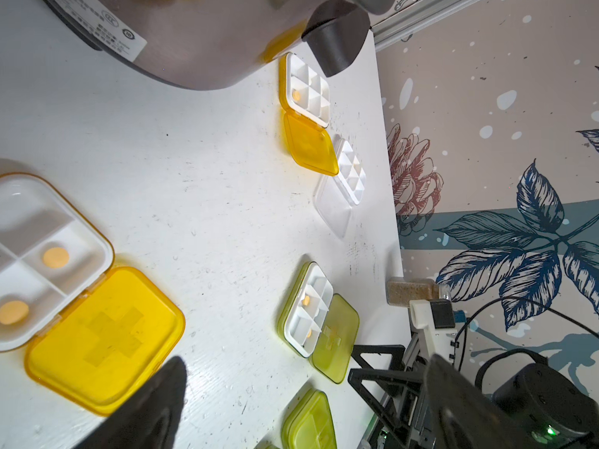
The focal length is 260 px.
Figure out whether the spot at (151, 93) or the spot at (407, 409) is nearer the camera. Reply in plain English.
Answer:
Between the spot at (407, 409) and the spot at (151, 93), the lens is nearest to the spot at (151, 93).
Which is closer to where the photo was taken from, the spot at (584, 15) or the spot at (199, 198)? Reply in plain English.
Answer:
Of the two, the spot at (584, 15) and the spot at (199, 198), the one nearest the camera is the spot at (199, 198).
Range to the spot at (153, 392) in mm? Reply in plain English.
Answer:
The distance from the camera to the spot at (153, 392) is 78 millimetres.
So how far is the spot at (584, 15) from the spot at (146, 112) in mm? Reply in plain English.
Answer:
The distance from the spot at (584, 15) to the spot at (146, 112) is 685 millimetres.
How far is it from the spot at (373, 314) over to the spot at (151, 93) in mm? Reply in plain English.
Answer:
The actual distance between the spot at (373, 314) and the spot at (151, 93) is close to 469 millimetres.
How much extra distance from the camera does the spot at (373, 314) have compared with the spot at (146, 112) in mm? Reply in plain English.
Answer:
Seen from the camera, the spot at (373, 314) lies further off than the spot at (146, 112) by about 296 millimetres.
